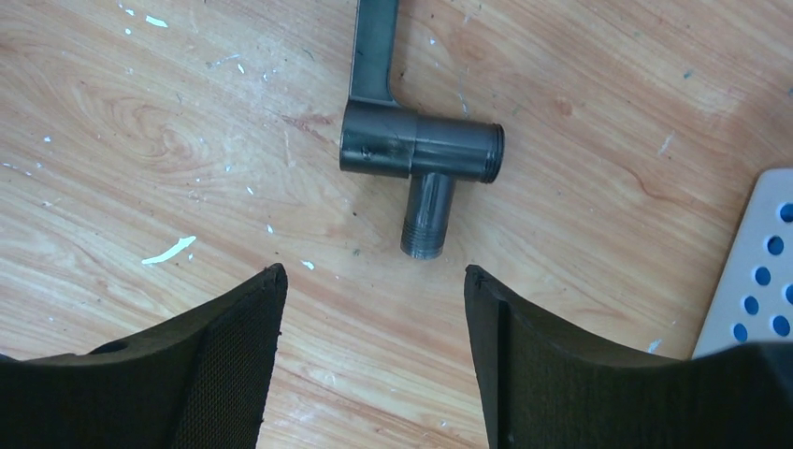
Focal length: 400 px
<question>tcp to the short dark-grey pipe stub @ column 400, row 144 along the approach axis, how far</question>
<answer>Only counting the approach direction, the short dark-grey pipe stub @ column 400, row 144 is forward of the fingertip plane by 4 centimetres.</answer>
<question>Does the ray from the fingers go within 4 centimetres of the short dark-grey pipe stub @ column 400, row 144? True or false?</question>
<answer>True.</answer>
